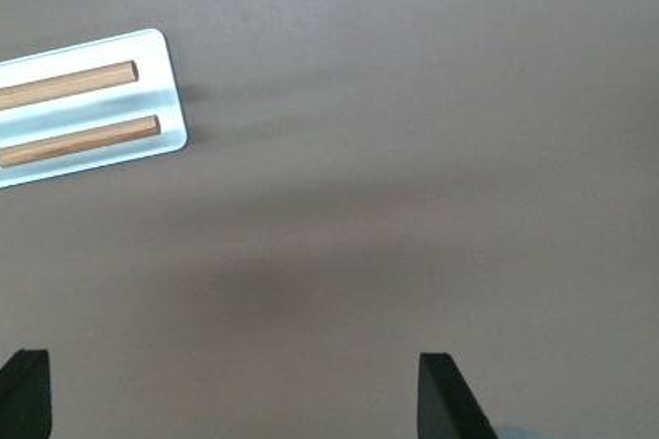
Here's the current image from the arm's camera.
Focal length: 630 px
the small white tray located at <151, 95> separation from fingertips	40 centimetres.
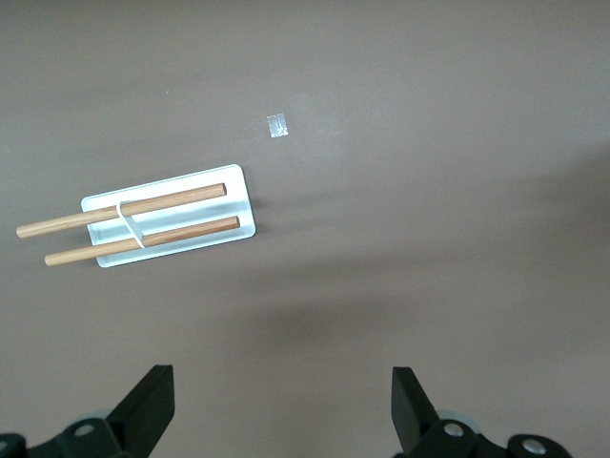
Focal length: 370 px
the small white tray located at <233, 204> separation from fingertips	40 centimetres.
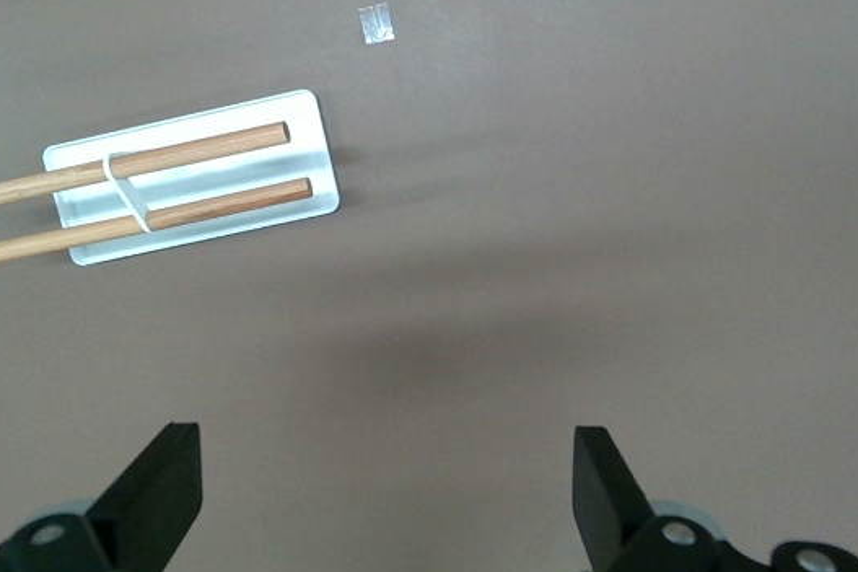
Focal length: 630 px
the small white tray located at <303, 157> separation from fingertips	40 centimetres.
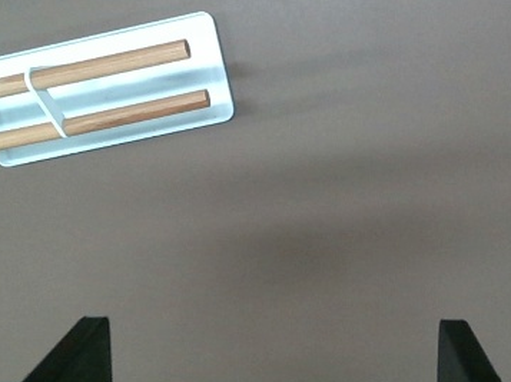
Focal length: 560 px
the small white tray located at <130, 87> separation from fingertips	41 centimetres.
